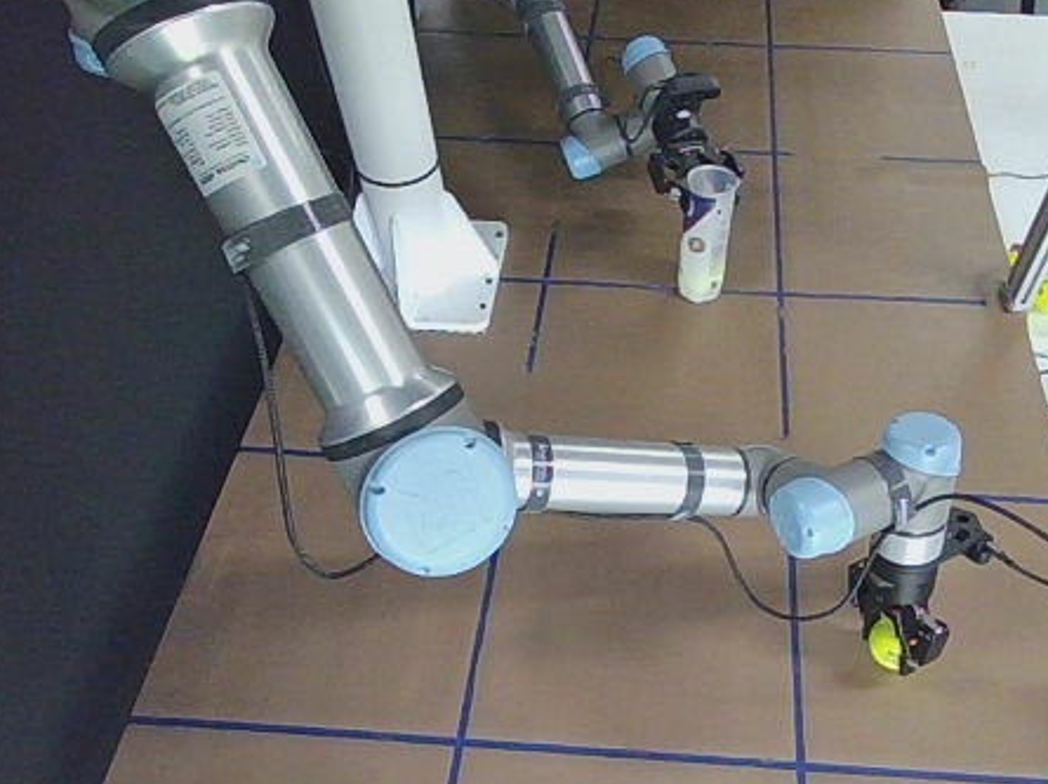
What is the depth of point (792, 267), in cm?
150.3
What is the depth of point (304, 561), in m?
1.164
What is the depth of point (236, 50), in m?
0.558
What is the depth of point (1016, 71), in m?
2.064
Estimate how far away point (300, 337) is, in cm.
61.8
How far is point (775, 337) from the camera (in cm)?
140.3
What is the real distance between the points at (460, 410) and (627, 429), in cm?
65.1
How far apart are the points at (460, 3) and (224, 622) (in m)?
1.609
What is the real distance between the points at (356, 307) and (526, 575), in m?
0.591
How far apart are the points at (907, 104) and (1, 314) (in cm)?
164.3
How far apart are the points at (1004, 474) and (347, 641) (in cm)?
93.3
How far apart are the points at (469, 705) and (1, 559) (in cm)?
52.4
